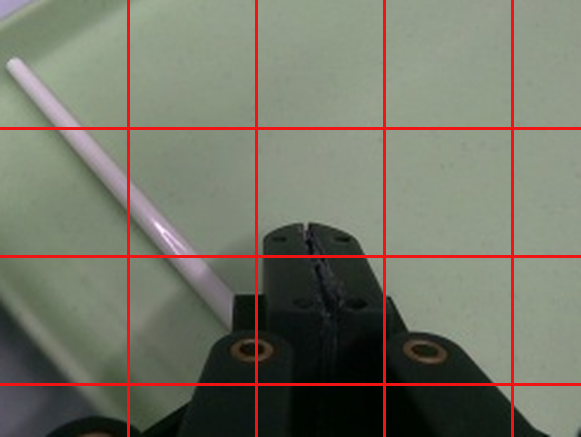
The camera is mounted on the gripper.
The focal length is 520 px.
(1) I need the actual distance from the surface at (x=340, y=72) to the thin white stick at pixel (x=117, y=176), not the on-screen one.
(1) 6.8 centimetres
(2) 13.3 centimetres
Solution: 1
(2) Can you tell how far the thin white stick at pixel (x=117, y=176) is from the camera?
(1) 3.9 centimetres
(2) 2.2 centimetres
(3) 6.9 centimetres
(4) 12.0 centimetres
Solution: 4
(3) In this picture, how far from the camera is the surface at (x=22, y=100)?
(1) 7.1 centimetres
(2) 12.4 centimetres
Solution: 2
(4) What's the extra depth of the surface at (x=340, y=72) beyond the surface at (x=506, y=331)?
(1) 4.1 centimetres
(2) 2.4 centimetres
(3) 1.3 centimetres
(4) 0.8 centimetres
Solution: 2
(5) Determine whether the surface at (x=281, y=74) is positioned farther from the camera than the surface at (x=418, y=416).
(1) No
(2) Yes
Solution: 2
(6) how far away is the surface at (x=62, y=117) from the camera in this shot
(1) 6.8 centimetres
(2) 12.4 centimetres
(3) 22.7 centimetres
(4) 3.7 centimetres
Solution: 2
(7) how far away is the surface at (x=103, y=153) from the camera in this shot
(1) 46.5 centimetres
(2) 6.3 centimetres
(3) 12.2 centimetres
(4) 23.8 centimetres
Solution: 3
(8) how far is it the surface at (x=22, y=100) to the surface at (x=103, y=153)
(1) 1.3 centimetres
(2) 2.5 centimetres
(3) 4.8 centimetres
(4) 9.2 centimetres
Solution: 2
